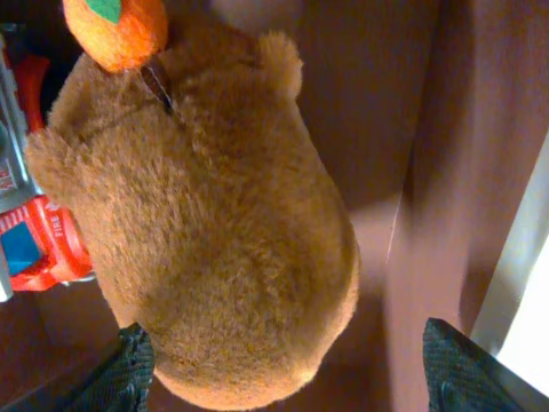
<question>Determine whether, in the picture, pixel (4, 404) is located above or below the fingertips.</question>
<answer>Below.</answer>
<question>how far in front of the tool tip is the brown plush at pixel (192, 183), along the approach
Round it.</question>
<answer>1 cm.</answer>
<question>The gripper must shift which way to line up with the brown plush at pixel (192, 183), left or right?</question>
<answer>Left.</answer>
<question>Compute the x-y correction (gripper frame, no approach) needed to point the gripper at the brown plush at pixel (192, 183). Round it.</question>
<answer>2 cm to the left, then 4 cm up.</answer>
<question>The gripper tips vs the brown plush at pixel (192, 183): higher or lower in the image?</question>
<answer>Lower.</answer>
